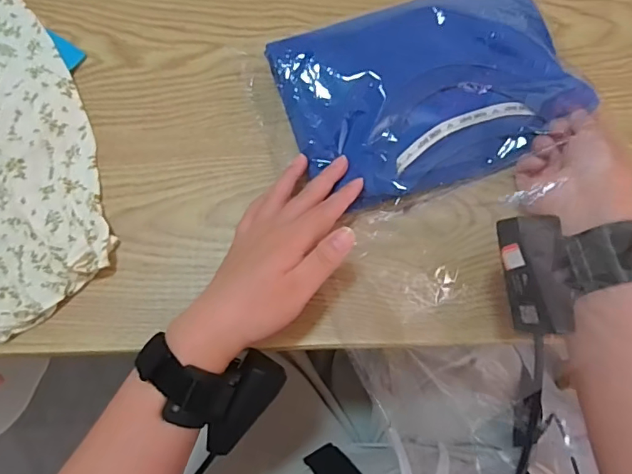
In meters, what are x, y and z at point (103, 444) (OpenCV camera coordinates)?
(-0.128, 0.124, 0.297)

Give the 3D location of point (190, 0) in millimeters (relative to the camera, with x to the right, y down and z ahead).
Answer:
(-123, -232, 466)

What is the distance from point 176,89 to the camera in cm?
43.2

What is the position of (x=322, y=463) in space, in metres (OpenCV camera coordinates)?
(0.006, 0.220, 0.485)

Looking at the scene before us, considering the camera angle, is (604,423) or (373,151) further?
(373,151)

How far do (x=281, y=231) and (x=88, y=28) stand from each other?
29.5cm

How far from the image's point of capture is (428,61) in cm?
37.9

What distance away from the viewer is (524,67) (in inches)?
14.98

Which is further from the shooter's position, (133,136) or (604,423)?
(133,136)

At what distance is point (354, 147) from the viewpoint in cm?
37.8

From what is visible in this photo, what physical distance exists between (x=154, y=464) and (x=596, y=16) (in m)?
0.520

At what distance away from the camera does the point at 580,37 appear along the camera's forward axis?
0.446 metres

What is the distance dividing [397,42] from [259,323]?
24.4 centimetres

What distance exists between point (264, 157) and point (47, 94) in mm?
197

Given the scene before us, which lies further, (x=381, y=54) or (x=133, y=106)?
(x=133, y=106)

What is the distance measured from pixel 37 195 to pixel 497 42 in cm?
39.1

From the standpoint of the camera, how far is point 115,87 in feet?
1.411

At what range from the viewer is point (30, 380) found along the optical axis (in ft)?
2.184

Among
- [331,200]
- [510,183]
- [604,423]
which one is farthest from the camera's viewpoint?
[510,183]

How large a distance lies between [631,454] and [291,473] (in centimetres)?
31.5

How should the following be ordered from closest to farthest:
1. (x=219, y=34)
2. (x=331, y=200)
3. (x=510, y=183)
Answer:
(x=331, y=200) < (x=510, y=183) < (x=219, y=34)

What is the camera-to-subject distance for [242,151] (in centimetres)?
41.3

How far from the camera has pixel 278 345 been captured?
0.366 meters
